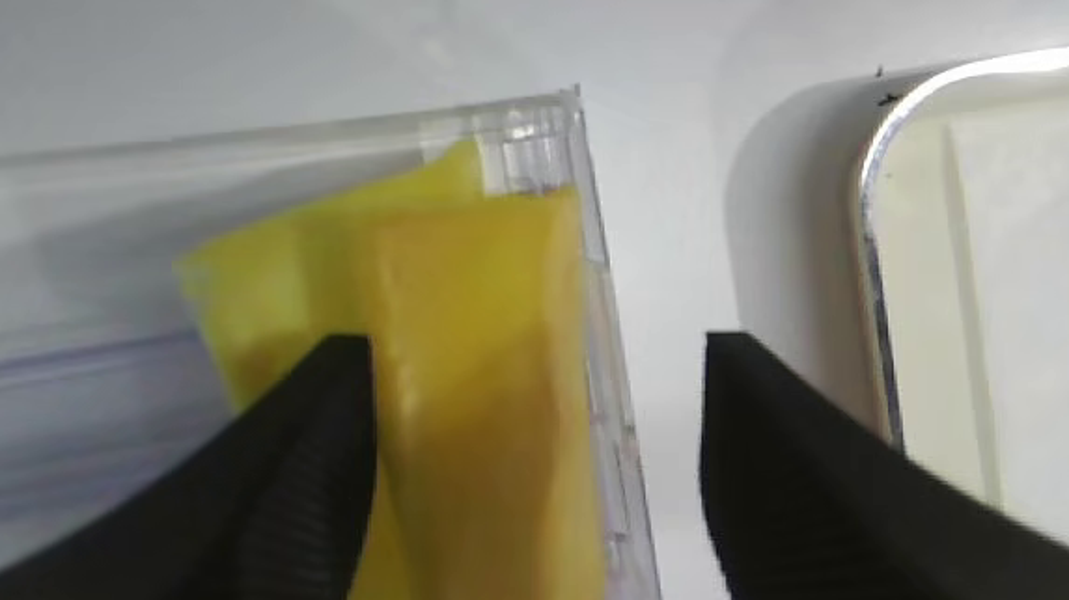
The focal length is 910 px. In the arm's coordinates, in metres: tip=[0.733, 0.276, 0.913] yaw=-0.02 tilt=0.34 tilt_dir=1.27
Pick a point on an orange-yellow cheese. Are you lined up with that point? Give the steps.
Orange-yellow cheese: pixel (476, 345)
Spot straight below the gripper: (534, 386)
Gap right in the image ≈ -0.008 m
Gap up in the image ≈ 0.006 m
Image right, in the arm's axes = (cos(yaw), sin(yaw)) = (cos(-0.02), sin(-0.02)) = (1.000, -0.020)
Image up, in the arm's axes = (-sin(yaw), cos(yaw)) = (0.020, 1.000)
Move = gap right × image right + gap up × image up = -0.008 × (1.000, -0.020) + 0.006 × (0.020, 1.000) = (-0.008, 0.006) m
New position = tip + move = (0.733, 0.276) + (-0.008, 0.006) = (0.725, 0.282) m
Length of the move = √((-0.008)² + 0.006²) = 0.010 m
Lined up (within 0.02 m)? 0.010 < 0.02, so yes
